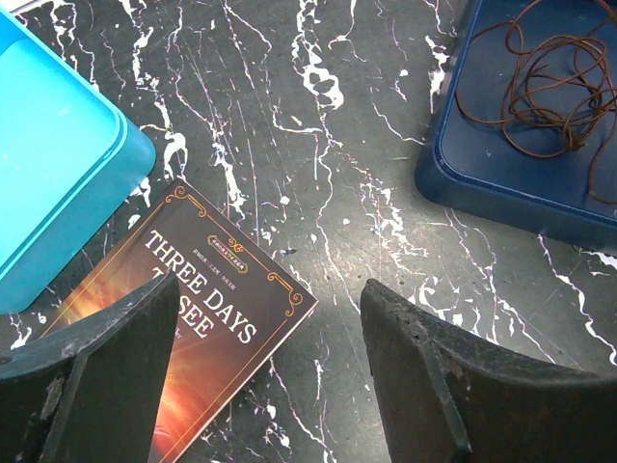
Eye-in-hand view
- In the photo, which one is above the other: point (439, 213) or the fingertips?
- Point (439, 213) appears above the fingertips in the photo.
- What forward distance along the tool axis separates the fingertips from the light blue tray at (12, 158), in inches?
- Looks like 7.6 in.
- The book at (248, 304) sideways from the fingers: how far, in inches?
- Approximately 0.6 in left.
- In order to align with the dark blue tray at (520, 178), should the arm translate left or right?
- I'd say right.
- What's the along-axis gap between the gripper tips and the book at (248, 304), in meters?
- The book at (248, 304) is 0.069 m ahead.
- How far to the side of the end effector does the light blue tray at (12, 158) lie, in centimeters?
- About 22.0 cm left, I think.
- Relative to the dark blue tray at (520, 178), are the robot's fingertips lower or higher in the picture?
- The robot's fingertips are lower in the picture.
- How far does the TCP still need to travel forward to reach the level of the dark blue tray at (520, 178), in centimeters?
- 14.0 cm or so.
